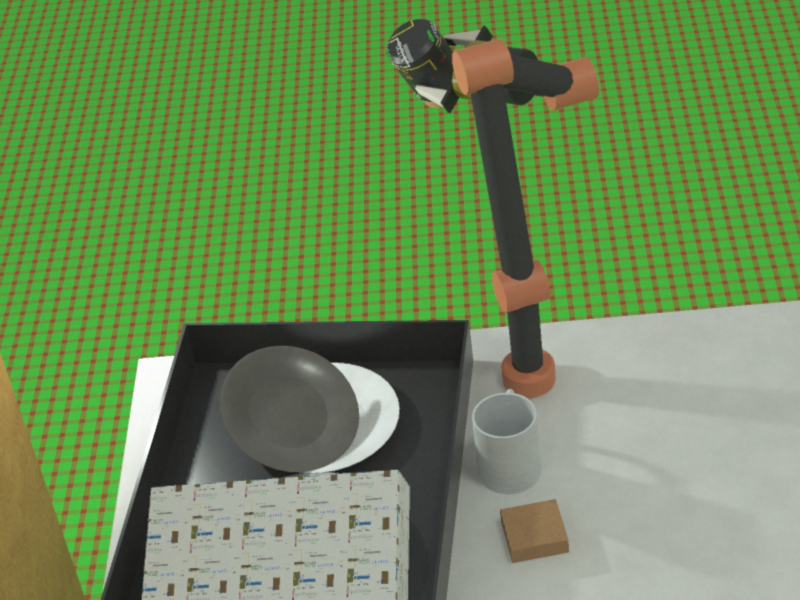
Prompt: How distant is the plate at (289, 408) from the jar at (421, 56)? Measure in metres.
Response: About 0.50m.

Prompt: Is the mug at (507, 443) nearer to the point the photo was taken from than pixel (4, 126)? Answer yes or no.
Response: Yes.

Prompt: how far away is the box at (534, 531) from the camera in this shot
Measure in metres.
Response: About 2.17m.

Prompt: pixel (372, 346) further from lens than pixel (337, 167)
Answer yes or no.
Response: No.

Prompt: Checking: how far is pixel (141, 426) from the box at (534, 531)? Measure in metres.
Response: About 0.59m.

Prompt: The jar at (421, 56) closer than 1m to the lens? Answer yes or no.
Response: No.

